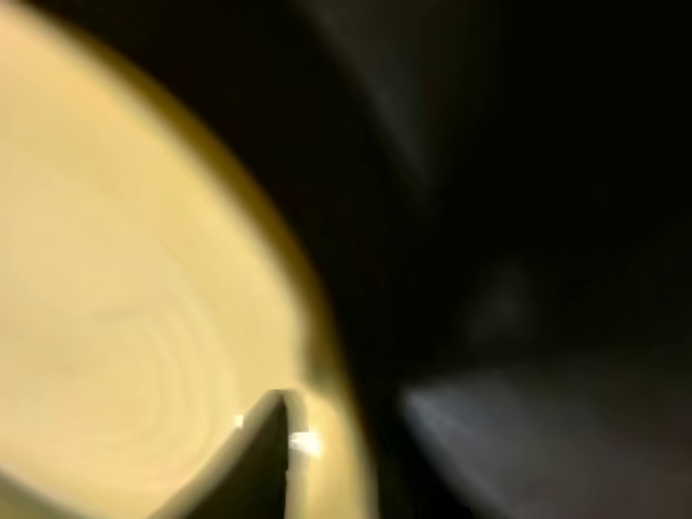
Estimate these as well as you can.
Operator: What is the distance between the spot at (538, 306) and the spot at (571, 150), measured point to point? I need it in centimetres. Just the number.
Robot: 2.8
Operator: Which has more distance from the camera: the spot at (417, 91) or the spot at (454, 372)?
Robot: spot at (454, 372)
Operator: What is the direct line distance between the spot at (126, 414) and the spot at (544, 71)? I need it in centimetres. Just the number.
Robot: 14.0
